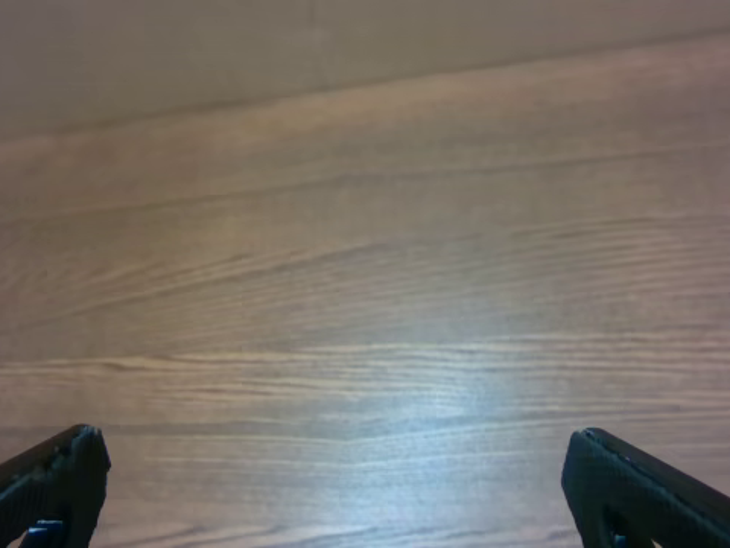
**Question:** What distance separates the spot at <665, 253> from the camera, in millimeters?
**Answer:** 498 mm

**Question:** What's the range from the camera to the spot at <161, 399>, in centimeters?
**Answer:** 49.9 cm

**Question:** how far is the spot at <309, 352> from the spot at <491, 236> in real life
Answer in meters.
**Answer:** 0.228 m

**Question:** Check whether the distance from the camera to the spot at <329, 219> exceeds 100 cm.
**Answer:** no

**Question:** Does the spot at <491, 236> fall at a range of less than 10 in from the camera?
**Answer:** no

